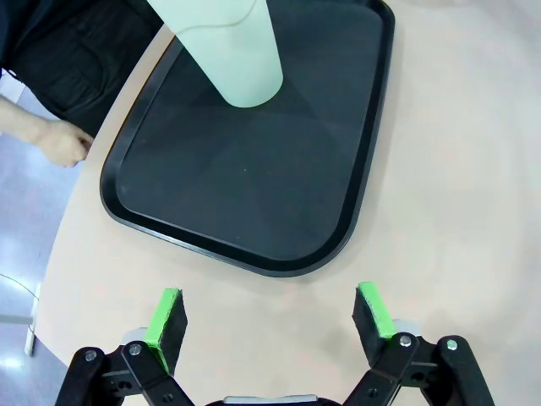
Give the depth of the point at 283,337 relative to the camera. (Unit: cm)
Approx. 22.3 cm.
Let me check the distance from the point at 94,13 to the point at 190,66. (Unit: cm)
Approx. 20.6 cm.
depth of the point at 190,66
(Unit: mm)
Approx. 330 mm.
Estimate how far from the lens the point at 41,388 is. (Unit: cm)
Approx. 117.2 cm.
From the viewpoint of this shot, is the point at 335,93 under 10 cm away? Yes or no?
No.
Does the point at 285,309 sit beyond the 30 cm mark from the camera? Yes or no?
No.
